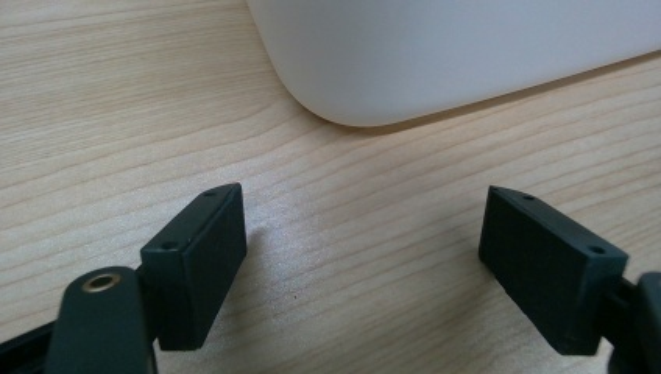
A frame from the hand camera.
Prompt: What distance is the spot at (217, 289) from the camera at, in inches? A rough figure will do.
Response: 3 inches

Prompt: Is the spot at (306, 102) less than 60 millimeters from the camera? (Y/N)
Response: N

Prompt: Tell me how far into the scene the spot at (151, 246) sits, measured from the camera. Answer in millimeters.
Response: 64 millimeters

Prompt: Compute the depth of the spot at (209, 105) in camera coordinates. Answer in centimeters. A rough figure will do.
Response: 14 centimeters

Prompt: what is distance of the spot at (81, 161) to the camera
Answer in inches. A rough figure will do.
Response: 5 inches

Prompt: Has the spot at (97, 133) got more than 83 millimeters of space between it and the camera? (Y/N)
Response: Y

